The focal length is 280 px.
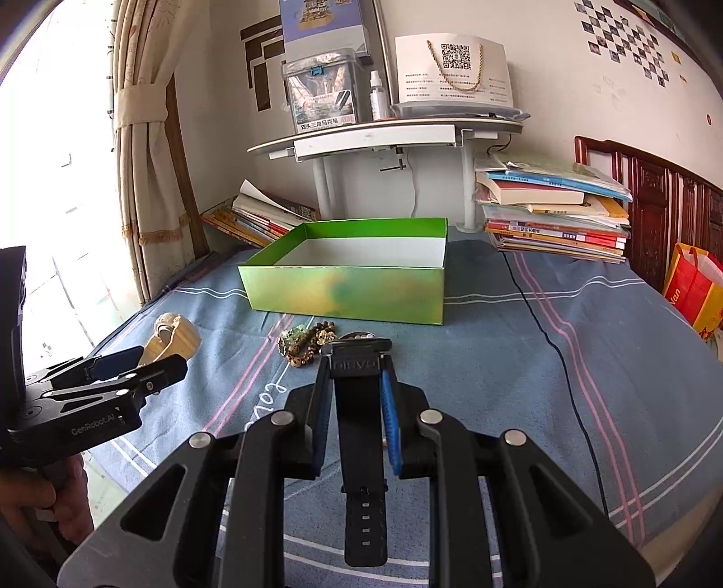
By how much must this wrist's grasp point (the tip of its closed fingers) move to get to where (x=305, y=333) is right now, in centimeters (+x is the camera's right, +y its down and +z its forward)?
(-6.3, 1.0, 19.6)

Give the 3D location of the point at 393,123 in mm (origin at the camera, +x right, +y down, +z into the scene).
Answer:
(53, -249, 350)

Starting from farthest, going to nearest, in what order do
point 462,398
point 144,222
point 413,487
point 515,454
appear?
point 144,222, point 462,398, point 413,487, point 515,454

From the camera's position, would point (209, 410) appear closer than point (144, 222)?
Yes

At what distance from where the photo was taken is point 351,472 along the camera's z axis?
10.7 centimetres

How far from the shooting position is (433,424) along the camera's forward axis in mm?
71

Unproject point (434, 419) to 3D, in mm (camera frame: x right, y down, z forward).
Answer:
(22, 36, 73)

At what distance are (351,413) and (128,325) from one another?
0.542 meters

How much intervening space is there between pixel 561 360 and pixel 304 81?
62.3cm

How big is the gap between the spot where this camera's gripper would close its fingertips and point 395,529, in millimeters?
117

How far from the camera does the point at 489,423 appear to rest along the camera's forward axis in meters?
0.191

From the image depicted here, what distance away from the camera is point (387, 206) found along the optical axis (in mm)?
691

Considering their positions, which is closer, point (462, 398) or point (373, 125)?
point (462, 398)

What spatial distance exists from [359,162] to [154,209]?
49.7 cm

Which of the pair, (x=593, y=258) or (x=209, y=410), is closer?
(x=209, y=410)

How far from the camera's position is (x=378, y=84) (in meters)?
0.436

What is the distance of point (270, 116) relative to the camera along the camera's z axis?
0.615m

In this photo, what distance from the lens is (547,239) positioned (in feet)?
1.364

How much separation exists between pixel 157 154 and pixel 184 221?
0.174 meters

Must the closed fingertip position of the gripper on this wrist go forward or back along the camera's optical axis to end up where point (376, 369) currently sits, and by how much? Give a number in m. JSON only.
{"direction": "back", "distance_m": 0.021}

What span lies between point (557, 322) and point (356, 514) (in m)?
0.311

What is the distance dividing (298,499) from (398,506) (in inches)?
2.79

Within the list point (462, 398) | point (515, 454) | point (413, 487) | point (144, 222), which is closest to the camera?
point (515, 454)

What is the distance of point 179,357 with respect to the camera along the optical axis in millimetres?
158

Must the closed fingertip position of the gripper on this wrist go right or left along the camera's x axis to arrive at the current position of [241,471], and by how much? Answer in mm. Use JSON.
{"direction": "left", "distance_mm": 28}

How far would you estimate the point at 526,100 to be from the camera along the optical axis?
461mm

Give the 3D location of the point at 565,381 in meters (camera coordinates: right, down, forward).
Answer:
(0.196, 0.082, 0.199)
